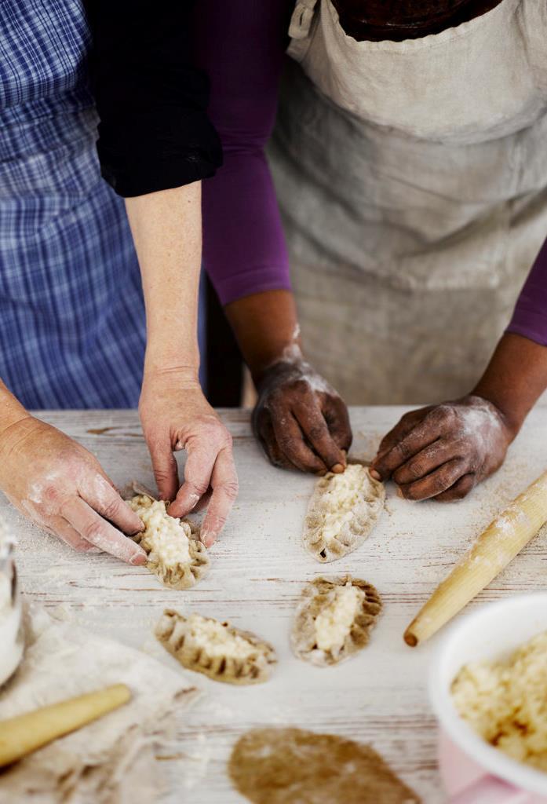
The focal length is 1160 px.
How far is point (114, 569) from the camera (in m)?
1.107
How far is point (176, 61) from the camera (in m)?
1.227
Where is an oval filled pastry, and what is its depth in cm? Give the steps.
Location: (215, 648)
Opposite edges: (156, 626), (270, 668)
Span in the image = √((270 - 156)² + (668 - 626)²) = 121 px
Real span ≈ 10.5 cm
Distance from the camera = focal length × real span / span in the image = 1160 × 10.5 / 121 = 100.7 cm
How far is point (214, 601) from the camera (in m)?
1.073
